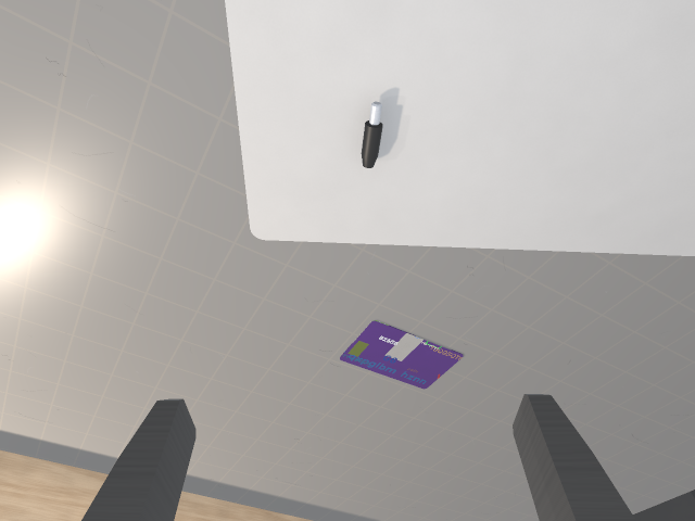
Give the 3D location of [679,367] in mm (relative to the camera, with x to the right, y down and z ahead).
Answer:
(274, 88, 376)

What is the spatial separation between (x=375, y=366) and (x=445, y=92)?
0.739ft

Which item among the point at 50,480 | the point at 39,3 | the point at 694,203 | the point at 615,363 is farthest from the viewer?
the point at 50,480

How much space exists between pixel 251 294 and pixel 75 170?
0.131m

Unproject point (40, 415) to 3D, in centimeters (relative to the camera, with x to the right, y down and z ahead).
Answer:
(-28.4, 14.3, 42.1)

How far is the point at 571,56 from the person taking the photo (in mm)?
218

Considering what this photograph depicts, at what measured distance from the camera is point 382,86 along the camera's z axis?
0.227 meters

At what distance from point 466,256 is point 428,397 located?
0.163 metres

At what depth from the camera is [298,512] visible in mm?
565

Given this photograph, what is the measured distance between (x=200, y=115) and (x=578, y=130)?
20.0 centimetres

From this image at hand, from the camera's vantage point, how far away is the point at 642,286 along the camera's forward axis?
31.6 centimetres

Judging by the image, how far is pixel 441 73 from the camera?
223mm

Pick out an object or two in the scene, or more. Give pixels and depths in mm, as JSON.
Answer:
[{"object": "card", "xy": [400, 355], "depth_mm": 364}, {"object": "plug", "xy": [371, 136], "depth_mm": 234}]

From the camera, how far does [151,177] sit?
0.260 metres

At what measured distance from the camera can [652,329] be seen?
34.5 cm

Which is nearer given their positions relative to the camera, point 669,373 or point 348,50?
point 348,50

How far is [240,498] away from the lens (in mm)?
539

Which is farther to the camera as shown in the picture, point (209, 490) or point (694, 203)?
point (209, 490)
